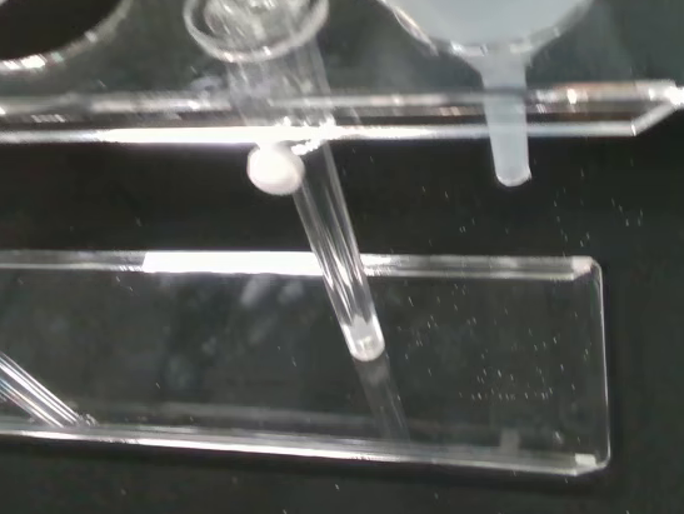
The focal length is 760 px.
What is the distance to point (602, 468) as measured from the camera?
289 millimetres

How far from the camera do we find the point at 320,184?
23.7 centimetres

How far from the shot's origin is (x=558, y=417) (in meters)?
0.302

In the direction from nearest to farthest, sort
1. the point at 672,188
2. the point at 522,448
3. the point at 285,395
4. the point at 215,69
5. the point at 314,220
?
1. the point at 215,69
2. the point at 314,220
3. the point at 522,448
4. the point at 285,395
5. the point at 672,188

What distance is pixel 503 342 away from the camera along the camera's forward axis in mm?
326

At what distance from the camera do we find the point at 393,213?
1.256 ft

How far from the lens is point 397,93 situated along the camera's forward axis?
16.6cm

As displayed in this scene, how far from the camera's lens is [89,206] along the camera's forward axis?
1.380 feet

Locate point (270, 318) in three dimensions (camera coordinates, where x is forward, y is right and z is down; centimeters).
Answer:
(35.4, -3.3, 2.8)

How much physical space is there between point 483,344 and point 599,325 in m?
0.049

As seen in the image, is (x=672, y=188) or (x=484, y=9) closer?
(x=484, y=9)

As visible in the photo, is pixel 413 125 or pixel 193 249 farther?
pixel 193 249

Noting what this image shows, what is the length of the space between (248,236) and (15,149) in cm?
17.0

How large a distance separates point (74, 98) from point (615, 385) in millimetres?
232

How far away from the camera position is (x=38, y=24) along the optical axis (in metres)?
0.204

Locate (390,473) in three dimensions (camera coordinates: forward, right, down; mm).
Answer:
(303, 19, 86)

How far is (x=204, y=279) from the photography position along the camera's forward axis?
374 millimetres

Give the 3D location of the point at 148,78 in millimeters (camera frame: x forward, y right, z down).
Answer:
(181, -45, -42)

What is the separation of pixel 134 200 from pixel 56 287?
63 mm

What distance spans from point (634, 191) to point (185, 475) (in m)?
0.242

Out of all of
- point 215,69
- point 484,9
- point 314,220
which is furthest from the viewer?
point 314,220

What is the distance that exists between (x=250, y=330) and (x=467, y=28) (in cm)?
21.9

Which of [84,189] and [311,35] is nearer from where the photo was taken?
[311,35]
